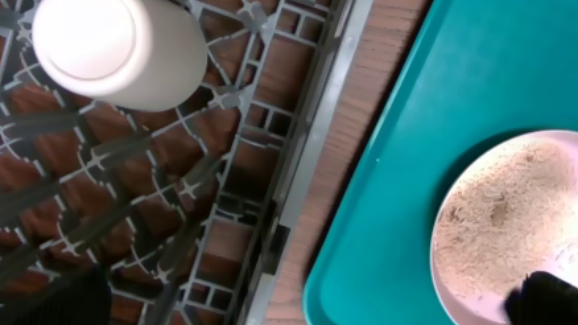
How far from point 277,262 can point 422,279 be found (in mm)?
163

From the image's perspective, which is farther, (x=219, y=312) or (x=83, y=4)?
(x=219, y=312)

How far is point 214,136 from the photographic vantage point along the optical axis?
0.32 meters

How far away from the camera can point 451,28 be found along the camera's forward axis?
0.32m

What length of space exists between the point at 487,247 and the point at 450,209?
0.05 m

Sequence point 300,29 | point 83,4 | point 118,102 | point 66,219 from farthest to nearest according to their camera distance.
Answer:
point 66,219 > point 300,29 > point 118,102 > point 83,4

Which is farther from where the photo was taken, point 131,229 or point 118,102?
point 131,229

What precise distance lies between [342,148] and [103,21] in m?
0.19

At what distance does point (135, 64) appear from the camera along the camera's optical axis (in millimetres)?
204

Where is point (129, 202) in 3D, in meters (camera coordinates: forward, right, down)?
(0.336, -0.120, 0.030)

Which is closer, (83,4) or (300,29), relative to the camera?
(83,4)

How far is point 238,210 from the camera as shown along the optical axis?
0.33m

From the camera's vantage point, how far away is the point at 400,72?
0.32 metres

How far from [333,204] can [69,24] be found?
21.9 centimetres

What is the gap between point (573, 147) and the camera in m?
0.33

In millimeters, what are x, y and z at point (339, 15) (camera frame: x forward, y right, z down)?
(262, 32, -92)

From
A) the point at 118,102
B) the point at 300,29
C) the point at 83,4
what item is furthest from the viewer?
the point at 300,29

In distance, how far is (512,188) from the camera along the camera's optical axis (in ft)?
1.09

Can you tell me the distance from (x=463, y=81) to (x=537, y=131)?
75mm

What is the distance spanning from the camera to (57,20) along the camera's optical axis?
19.7cm

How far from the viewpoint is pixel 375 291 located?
0.35 meters

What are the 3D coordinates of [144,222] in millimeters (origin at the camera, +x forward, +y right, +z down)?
(342, -111, 46)

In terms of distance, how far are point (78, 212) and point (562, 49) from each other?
1.303ft
